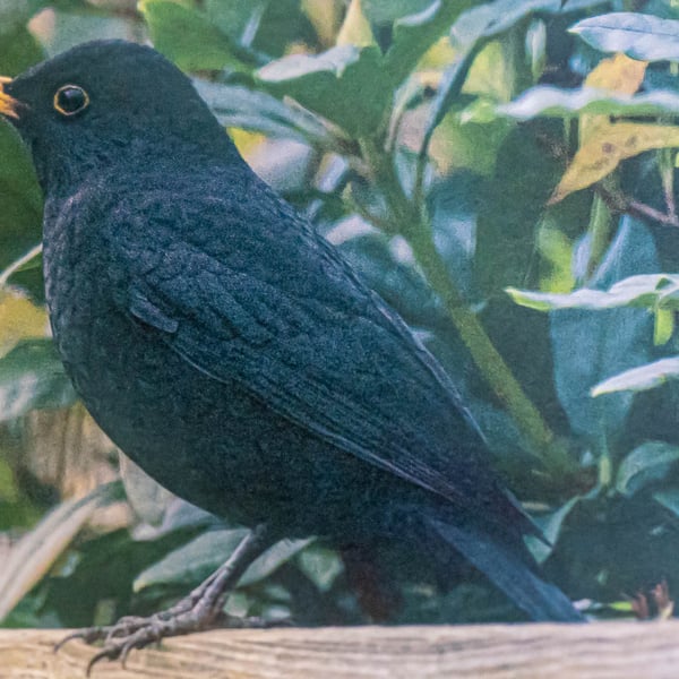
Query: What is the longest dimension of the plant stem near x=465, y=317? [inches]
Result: 4.1 inches.
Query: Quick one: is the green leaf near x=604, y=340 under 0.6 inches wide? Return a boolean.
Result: False
